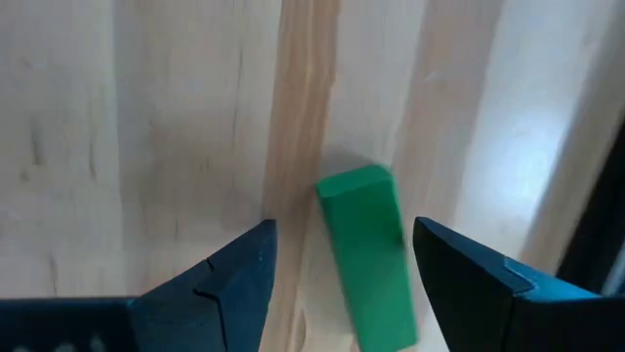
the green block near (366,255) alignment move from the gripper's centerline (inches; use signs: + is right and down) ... (+0.2, +0.4)
